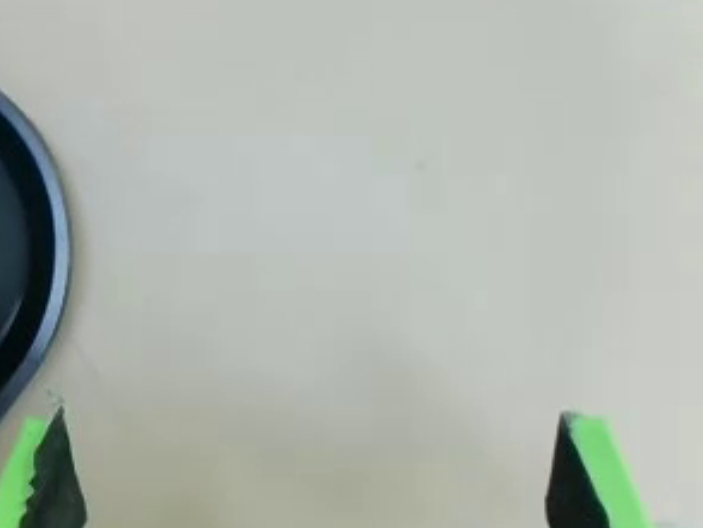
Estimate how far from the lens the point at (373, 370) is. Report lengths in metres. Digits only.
0.257
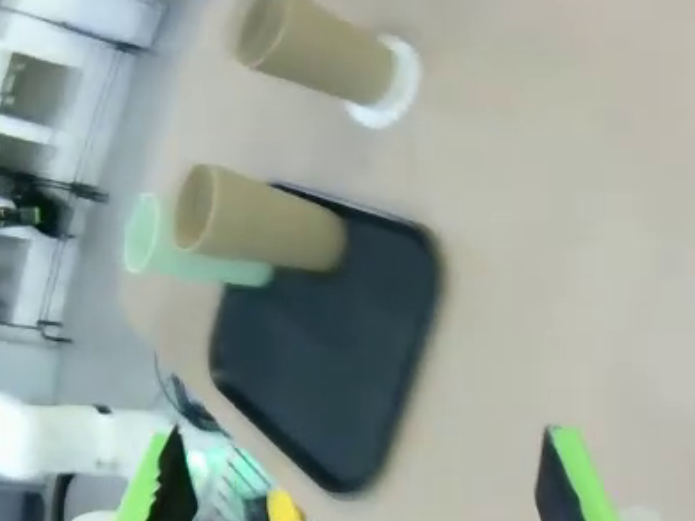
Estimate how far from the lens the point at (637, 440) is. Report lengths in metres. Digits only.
0.385
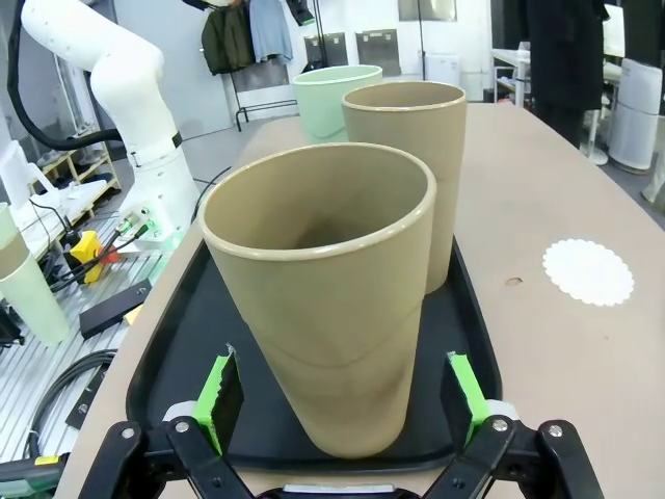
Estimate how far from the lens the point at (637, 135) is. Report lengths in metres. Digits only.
2.036
